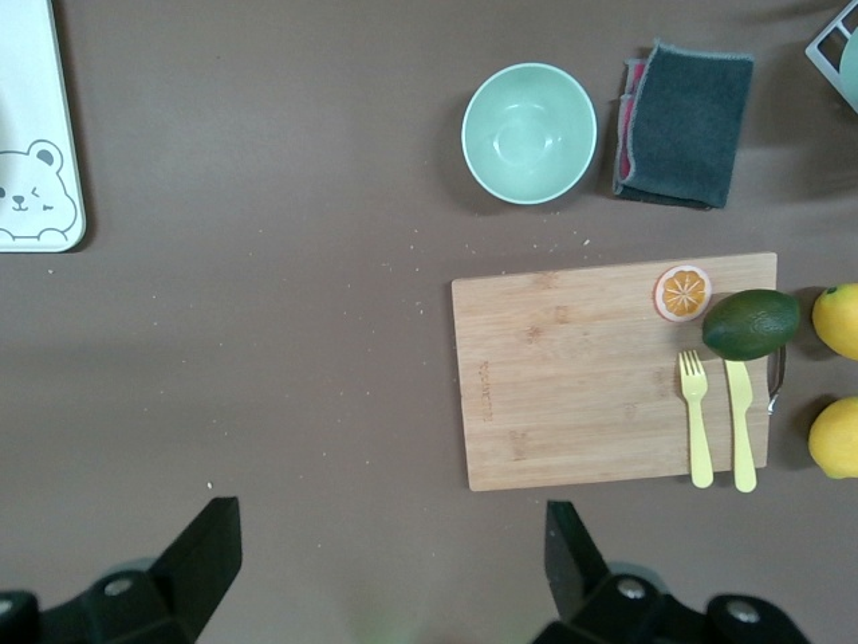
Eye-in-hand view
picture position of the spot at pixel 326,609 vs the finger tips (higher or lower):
lower
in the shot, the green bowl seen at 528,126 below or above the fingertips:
above
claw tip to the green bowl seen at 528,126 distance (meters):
0.425
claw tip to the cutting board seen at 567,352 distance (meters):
0.407
